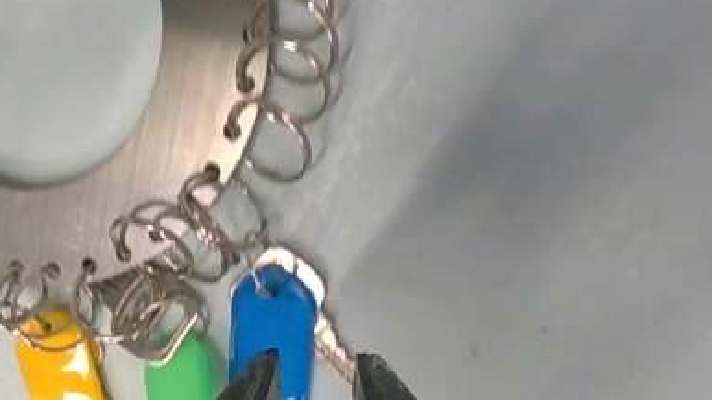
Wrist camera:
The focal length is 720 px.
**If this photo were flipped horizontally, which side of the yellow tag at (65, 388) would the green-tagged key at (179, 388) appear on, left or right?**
Left

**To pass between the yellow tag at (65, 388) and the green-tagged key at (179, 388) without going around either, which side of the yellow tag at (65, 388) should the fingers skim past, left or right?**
Right

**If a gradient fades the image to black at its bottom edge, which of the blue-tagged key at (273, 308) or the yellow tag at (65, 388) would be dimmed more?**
The yellow tag

